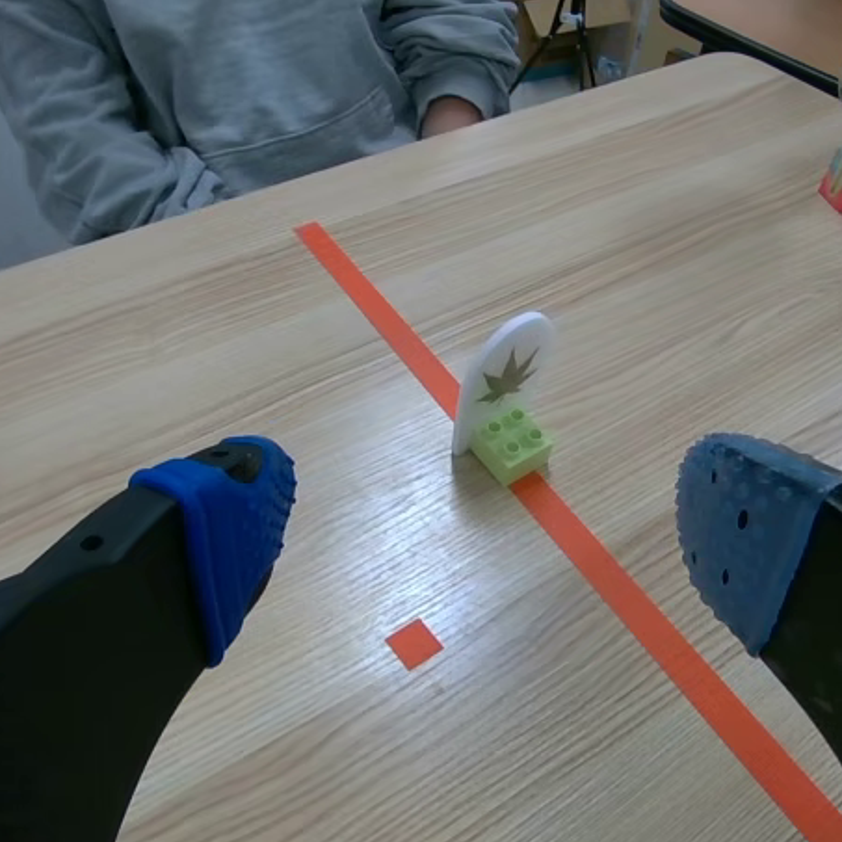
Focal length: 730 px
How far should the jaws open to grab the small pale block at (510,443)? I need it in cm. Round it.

My estimate is 4 centimeters.

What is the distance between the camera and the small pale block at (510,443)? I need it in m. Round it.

Somewhere near 0.39 meters.

